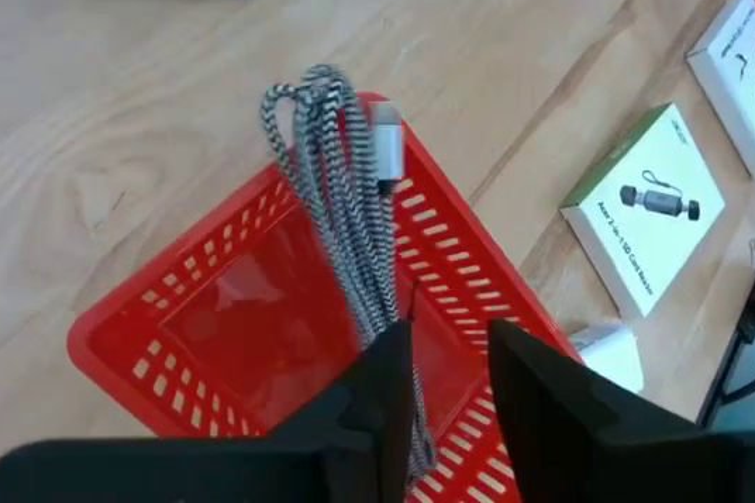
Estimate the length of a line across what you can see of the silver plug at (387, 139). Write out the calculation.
Real size ≈ 2.6 cm
Opposite edges: (385, 100), (391, 184)
Size in pixels = sqrt((391 - 385)^2 + (184 - 100)^2) = 84 px
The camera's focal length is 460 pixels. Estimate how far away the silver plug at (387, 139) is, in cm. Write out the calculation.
Depth = focal length * real size / size in pixels = 460 * 2.6 / 84 = 14.2 cm
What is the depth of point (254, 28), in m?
0.179
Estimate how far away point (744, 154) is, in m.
0.345
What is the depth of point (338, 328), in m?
0.187
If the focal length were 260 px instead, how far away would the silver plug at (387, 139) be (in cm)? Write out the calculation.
Depth = focal length * real size / size in pixels = 260 * 2.6 / 84 = 8.0 cm
